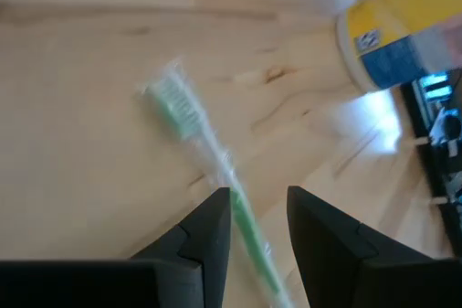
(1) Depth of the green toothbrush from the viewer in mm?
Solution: 147
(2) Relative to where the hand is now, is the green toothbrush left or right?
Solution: left
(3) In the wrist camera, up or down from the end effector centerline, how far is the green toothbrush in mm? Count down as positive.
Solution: -28
